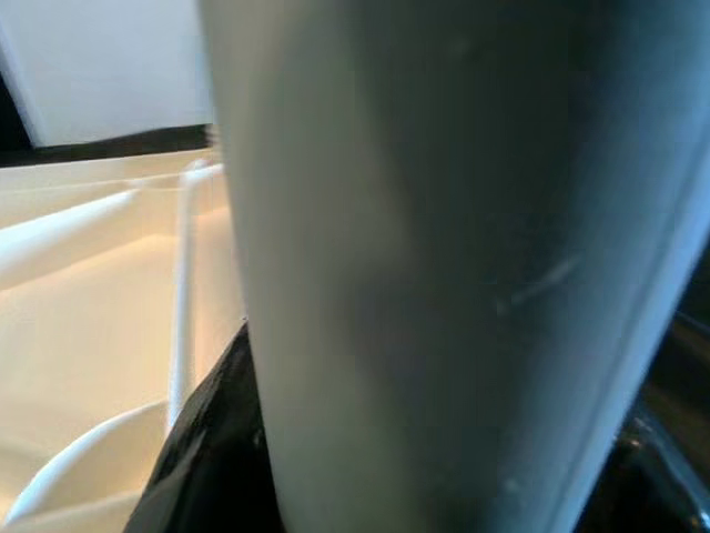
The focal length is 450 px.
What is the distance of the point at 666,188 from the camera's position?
0.048 m

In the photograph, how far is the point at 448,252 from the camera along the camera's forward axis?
1.89 inches

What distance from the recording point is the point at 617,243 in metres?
0.048

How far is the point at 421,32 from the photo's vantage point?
0.043 m

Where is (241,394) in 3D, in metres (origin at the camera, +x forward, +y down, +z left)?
(0.062, 0.019, 0.016)

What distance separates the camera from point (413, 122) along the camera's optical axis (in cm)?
4.6

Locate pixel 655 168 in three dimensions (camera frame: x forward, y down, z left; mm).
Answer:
(46, -9, -31)

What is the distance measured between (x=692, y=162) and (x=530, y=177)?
20 mm

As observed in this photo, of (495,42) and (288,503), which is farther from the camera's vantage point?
(288,503)

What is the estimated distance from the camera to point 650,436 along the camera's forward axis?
0.196 ft

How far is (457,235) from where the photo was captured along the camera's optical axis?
0.155 feet

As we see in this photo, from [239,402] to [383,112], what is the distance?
42mm

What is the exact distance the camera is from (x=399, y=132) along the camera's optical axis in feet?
0.152

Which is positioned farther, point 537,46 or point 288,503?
point 288,503

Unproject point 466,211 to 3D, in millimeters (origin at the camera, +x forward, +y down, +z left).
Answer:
(46, -5, -12)

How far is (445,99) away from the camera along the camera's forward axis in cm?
4.4

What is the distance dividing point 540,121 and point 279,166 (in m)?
0.027

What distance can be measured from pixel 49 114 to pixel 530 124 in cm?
49.6

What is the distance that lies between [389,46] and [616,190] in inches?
1.07
